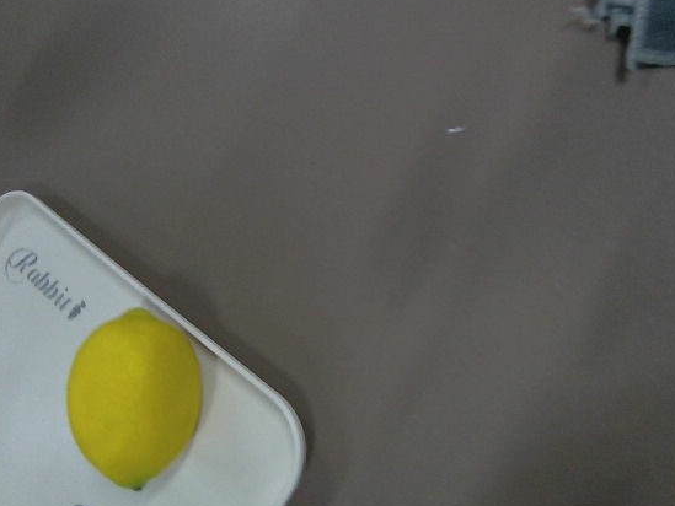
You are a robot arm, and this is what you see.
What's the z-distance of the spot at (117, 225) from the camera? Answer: Roughly 37.9 centimetres from the viewpoint.
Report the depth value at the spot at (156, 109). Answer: Close to 38.3 centimetres.
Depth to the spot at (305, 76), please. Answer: That's 33.8 centimetres.
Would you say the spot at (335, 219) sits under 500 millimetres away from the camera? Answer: Yes.
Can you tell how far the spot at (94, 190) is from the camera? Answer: The camera is 39.4 centimetres from the spot at (94, 190).
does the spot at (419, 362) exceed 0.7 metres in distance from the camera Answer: No.
